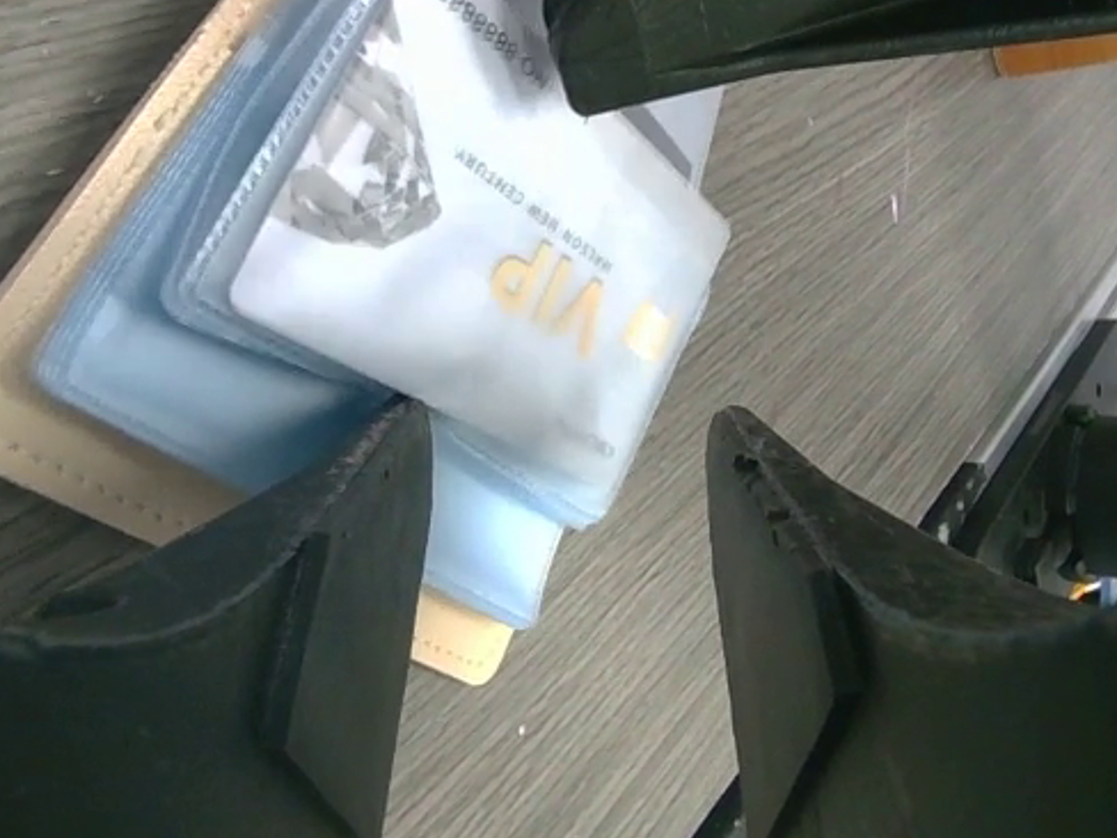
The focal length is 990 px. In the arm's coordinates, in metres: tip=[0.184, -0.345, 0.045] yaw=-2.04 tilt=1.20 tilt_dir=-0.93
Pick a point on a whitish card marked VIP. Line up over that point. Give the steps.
Whitish card marked VIP: pixel (504, 255)
Going straight down, the gripper lands at: (530, 424)
Error right in the image ≈ -0.011 m
Error up in the image ≈ 0.025 m
Image right, in the arm's axes = (cos(yaw), sin(yaw)) = (cos(-2.04), sin(-2.04)) = (-0.452, -0.892)
Image up, in the arm's axes = (-sin(yaw), cos(yaw)) = (0.892, -0.452)
Move = error right * image right + error up * image up = -0.011 * (-0.452, -0.892) + 0.025 * (0.892, -0.452) = (0.027, -0.001) m
Target = tip + move = (0.184, -0.345) + (0.027, -0.001) = (0.211, -0.346) m
Distance to move = sqrt(0.027^2 + (-0.001)^2) = 0.027 m
Lined up to begin with (within 0.02 m)? 0.027 >= 0.02, so no
